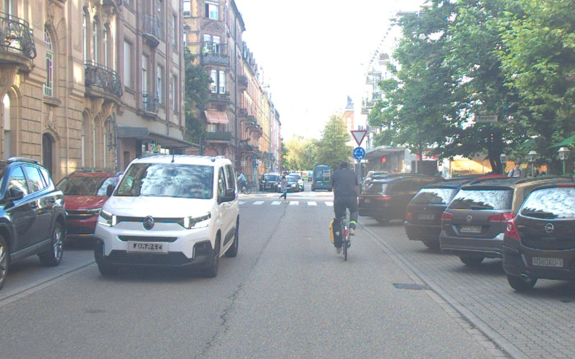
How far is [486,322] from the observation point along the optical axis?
25.6 feet

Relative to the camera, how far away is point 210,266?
10.6 metres

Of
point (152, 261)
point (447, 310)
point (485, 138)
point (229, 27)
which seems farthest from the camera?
point (229, 27)

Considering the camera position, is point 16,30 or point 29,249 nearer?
point 29,249

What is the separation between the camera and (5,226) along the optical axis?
9.52 meters

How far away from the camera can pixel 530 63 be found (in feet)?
71.0

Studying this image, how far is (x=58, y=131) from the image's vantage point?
2352 cm

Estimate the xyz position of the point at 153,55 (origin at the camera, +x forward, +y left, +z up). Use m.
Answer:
(36.87, 6.78, 5.97)

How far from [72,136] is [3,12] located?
20.1 feet

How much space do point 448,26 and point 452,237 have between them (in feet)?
72.2

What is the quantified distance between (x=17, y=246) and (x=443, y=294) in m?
5.89

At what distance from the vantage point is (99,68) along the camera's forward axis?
2820 cm

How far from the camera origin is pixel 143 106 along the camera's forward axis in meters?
34.1

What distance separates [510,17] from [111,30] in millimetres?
15903

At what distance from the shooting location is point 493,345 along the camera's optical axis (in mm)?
6875

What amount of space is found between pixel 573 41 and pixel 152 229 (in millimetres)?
14420

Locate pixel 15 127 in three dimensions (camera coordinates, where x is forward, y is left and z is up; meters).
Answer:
(20.11, 7.44, 1.36)

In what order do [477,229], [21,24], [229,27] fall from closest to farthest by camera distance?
[477,229] < [21,24] < [229,27]

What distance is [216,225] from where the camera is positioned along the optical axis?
10722 mm

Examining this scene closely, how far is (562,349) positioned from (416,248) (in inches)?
349

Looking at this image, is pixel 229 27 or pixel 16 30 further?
pixel 229 27

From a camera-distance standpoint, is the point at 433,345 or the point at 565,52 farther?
the point at 565,52

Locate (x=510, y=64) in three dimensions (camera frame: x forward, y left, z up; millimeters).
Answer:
(21388, -6712, 3300)
